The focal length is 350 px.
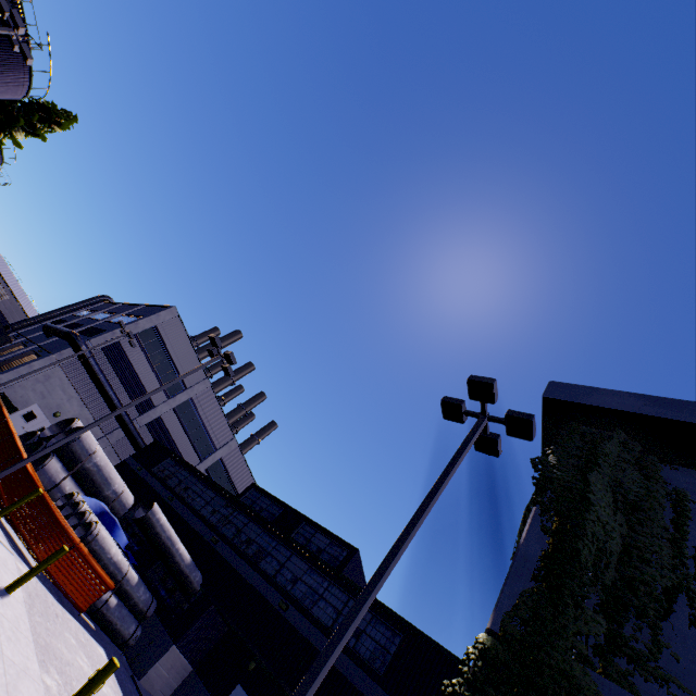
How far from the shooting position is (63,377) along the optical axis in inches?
1091

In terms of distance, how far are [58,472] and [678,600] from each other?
75.9ft

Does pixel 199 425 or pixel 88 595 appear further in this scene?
pixel 199 425

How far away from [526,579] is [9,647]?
9.26 meters

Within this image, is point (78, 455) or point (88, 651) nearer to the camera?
point (88, 651)

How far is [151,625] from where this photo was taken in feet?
52.2

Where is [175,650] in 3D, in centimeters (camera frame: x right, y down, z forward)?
(-745, 1310, 1505)

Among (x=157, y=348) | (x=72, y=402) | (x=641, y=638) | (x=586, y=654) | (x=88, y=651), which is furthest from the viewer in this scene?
(x=157, y=348)

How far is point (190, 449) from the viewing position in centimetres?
3612

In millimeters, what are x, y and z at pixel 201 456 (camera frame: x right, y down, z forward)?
(-15644, 11573, 37219)

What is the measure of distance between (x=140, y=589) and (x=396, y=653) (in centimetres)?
1159

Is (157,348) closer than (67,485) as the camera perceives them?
No

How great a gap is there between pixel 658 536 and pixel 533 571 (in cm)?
238

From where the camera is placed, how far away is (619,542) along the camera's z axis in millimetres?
5652

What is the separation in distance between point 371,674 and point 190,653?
8696 mm

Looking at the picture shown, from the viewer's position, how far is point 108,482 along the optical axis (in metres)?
19.9

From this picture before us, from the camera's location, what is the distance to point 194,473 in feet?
82.7

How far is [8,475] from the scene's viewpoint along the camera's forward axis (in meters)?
13.6

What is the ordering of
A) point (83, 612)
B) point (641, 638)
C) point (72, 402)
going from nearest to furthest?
point (641, 638), point (83, 612), point (72, 402)

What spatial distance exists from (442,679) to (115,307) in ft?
157

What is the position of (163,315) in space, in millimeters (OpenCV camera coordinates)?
(-17265, -3005, 32594)

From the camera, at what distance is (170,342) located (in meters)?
33.5

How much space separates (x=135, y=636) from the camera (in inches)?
600
